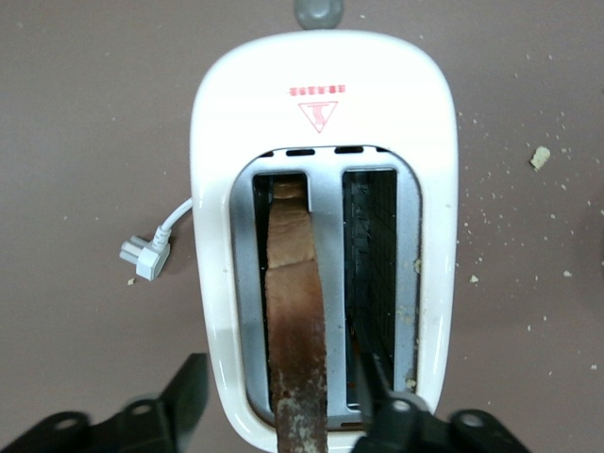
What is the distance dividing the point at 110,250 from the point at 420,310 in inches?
11.35

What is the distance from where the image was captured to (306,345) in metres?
0.116

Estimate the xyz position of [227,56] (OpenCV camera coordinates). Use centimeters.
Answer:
(-3.4, -7.6, 15.9)

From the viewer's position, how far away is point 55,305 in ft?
1.156

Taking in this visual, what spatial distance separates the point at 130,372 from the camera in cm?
37.0

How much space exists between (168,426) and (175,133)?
0.259 meters

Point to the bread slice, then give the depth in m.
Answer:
(293, 330), 0.116 m

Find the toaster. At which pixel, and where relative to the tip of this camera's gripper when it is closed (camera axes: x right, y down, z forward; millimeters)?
[321,216], offset (18, -69, 8)

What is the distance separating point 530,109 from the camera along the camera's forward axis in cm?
31.1

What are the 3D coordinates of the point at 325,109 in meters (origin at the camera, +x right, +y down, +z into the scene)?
(0.008, -0.052, 0.156)

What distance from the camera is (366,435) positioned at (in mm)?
93

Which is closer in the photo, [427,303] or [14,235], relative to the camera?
[427,303]

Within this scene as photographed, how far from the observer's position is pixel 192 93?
30.8cm

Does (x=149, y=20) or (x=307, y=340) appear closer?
(x=307, y=340)

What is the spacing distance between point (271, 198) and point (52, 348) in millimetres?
323

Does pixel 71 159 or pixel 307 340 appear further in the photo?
pixel 71 159

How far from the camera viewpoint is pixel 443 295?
0.179 meters

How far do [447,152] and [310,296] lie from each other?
3.72 inches

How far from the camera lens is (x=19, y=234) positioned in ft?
1.104
